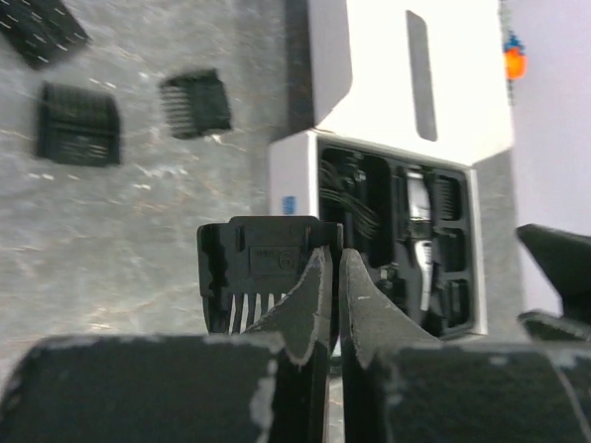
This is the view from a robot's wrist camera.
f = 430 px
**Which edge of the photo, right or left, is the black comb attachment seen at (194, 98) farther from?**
right

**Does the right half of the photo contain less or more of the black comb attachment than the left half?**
less

